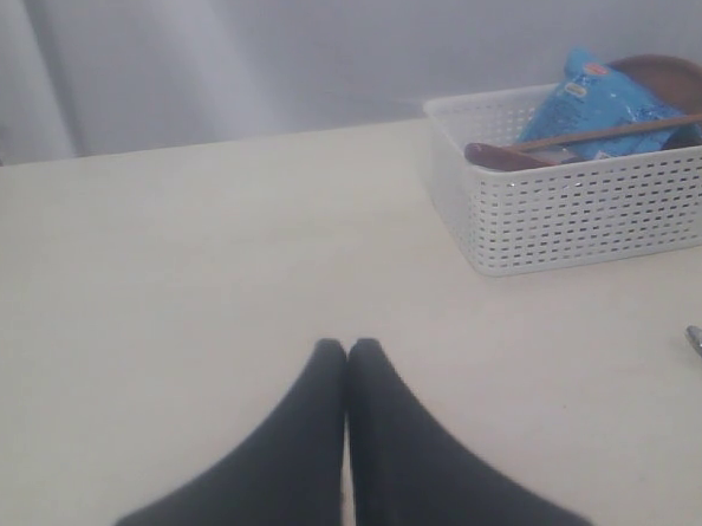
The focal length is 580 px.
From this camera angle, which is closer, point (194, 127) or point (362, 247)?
point (362, 247)

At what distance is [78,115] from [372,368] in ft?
2.251

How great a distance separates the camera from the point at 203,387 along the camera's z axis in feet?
1.286

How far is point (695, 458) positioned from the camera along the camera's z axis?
0.329 metres

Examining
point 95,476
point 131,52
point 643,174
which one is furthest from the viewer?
point 131,52

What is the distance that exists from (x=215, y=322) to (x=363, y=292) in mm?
116

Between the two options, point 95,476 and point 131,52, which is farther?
point 131,52

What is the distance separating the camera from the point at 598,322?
419mm

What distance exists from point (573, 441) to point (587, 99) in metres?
0.295

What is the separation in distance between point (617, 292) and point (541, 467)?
174 mm

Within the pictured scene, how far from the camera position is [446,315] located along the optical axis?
1.426 ft

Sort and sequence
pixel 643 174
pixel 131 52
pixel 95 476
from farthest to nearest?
pixel 131 52 → pixel 643 174 → pixel 95 476

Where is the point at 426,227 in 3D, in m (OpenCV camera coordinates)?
(0.069, -0.033, 0.531)

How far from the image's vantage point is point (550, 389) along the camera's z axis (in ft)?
1.224

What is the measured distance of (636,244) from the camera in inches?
18.78

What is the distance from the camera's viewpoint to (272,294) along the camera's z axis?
46.6 cm

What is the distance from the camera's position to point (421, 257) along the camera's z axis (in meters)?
0.495

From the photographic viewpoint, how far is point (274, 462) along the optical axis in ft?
0.234

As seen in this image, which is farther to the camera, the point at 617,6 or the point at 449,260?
the point at 617,6

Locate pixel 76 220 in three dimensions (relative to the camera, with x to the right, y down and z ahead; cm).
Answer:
(-27.3, -4.3, 58.1)

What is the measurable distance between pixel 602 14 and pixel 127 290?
63.4 cm

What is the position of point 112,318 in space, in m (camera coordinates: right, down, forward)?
(-0.184, 0.043, 0.455)

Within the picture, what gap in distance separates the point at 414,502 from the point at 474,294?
40.0cm
